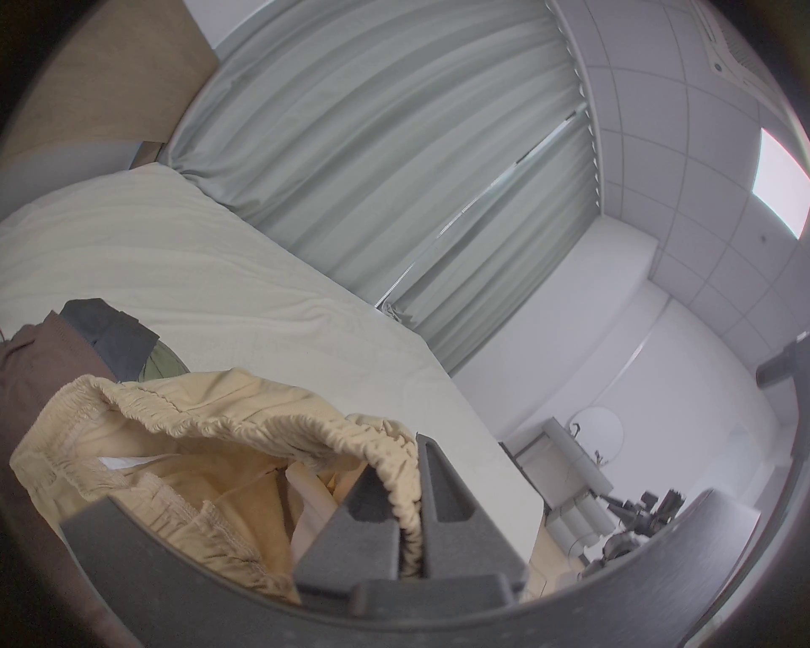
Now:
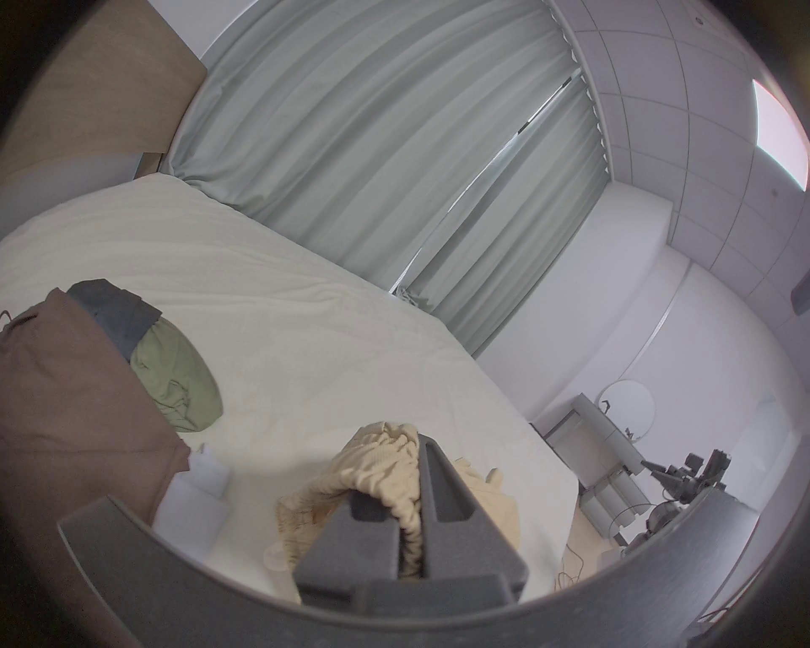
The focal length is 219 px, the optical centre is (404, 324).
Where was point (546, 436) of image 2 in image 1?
[515, 455]
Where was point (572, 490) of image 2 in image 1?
[537, 511]
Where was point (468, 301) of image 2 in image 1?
[450, 320]
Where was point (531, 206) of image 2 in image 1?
[521, 234]
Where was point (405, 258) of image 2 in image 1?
[393, 275]
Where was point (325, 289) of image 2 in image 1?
[315, 305]
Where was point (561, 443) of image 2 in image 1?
[529, 463]
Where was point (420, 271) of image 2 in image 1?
[407, 289]
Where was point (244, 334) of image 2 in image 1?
[238, 358]
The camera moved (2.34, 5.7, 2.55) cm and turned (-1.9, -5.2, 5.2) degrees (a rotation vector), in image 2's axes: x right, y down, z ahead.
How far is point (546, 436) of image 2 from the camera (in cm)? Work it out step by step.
In image 1: (515, 455)
Lens distortion: too large to triangulate
Depth by eye ≈ 191.4 cm
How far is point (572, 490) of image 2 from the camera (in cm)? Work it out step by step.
In image 1: (537, 511)
Lens distortion: too large to triangulate
Depth by eye ≈ 63.1 cm
